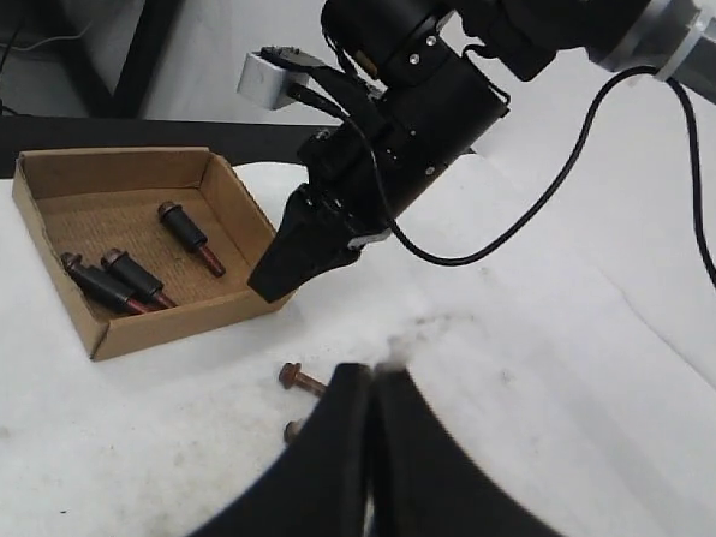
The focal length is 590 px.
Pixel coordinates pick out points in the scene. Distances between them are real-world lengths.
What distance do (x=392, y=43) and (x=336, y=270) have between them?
27.5 cm

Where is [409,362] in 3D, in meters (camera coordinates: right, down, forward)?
(0.044, 0.081, 0.517)

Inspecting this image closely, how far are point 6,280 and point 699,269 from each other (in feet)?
2.38

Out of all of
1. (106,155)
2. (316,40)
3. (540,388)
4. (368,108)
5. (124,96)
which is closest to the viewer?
(368,108)

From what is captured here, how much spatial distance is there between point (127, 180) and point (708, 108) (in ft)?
2.06

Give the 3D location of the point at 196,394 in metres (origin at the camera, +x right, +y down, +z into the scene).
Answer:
(-0.106, 0.082, 0.394)

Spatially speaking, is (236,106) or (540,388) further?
(236,106)

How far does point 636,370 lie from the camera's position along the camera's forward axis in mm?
697

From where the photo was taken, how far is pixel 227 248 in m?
0.50

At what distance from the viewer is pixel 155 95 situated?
60.07 inches

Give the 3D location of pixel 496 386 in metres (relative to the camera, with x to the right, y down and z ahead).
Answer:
(0.128, 0.108, 0.555)

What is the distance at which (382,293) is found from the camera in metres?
0.56

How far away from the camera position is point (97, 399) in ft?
1.18

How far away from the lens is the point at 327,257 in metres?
0.36

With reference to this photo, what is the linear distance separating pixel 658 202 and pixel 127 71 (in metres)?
1.26

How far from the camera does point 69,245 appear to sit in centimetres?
42.1

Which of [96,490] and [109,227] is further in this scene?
[109,227]

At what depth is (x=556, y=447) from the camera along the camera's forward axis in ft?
1.77

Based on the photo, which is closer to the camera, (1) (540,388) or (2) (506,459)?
(2) (506,459)

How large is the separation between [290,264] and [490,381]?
273 mm

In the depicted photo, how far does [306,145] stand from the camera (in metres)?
0.34

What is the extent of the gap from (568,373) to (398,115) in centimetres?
41.7

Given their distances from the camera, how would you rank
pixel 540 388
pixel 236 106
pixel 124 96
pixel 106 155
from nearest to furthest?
1. pixel 106 155
2. pixel 540 388
3. pixel 236 106
4. pixel 124 96
